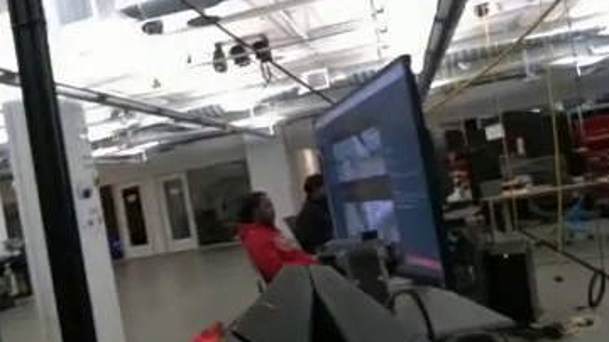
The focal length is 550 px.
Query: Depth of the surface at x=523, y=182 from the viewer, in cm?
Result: 565.4 centimetres
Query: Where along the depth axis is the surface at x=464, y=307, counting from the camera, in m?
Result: 1.292 metres
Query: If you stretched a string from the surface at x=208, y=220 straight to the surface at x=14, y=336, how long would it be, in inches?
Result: 84.2 inches
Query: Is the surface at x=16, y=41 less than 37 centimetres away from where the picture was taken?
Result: no
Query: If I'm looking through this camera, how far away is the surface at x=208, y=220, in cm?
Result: 540.8 centimetres
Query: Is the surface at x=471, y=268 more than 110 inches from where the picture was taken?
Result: yes
